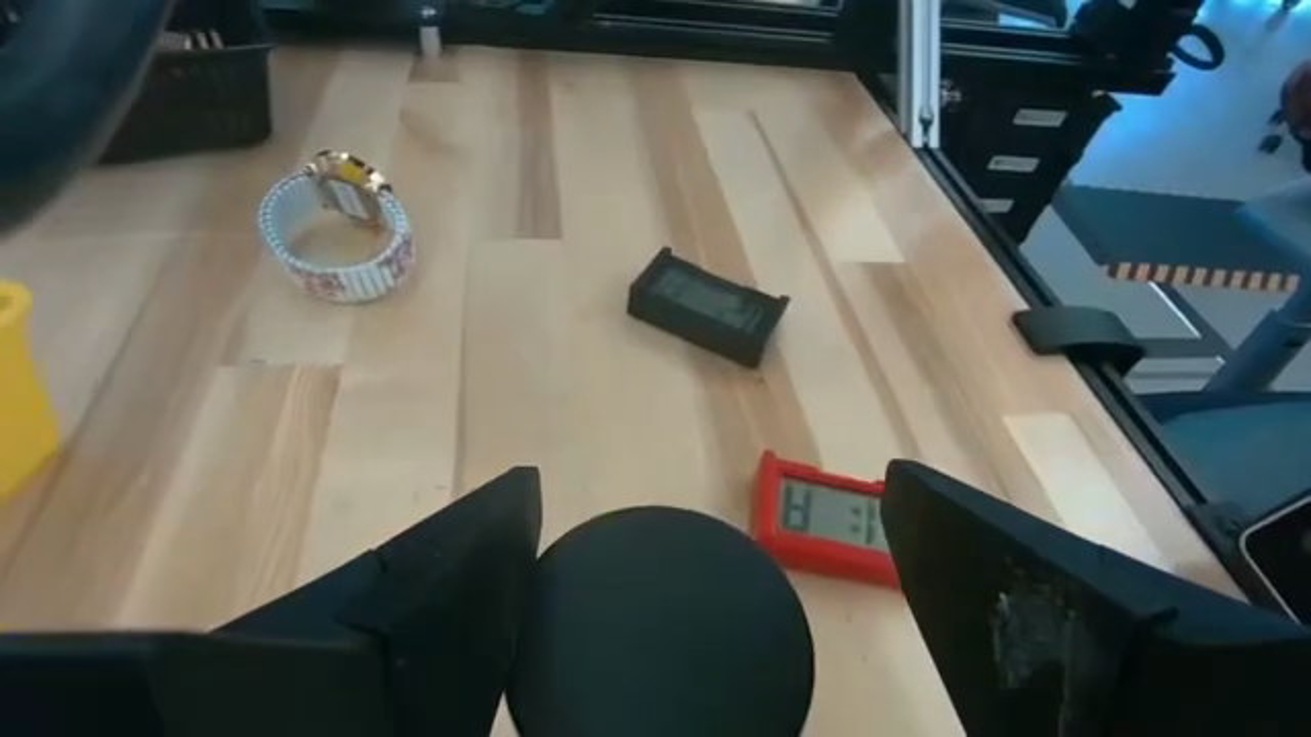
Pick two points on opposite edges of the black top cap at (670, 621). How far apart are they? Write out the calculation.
Real size ~ 4.0 cm
Edge pixels: (523, 621), (808, 621)
Size in pixels = 808 - 523 = 285 px
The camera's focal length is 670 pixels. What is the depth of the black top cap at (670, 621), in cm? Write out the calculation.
Depth = focal length * real size / size in pixels = 670 * 4.0 / 285 = 9.4 cm
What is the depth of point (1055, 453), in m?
0.27
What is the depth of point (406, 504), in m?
0.22
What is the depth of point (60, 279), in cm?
26.3
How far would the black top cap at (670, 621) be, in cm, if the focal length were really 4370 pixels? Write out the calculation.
Depth = focal length * real size / size in pixels = 4370 * 4.0 / 285 = 61.3 cm
